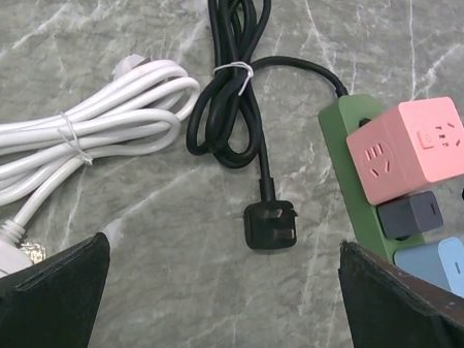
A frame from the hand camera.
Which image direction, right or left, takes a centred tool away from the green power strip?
left
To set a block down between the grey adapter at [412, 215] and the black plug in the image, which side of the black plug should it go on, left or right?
right
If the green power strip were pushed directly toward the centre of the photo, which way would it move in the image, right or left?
left
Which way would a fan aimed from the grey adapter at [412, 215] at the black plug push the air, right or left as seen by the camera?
left
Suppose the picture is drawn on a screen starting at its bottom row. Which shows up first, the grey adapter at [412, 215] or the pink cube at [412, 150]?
the grey adapter
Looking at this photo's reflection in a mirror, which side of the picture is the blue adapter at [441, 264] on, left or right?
left
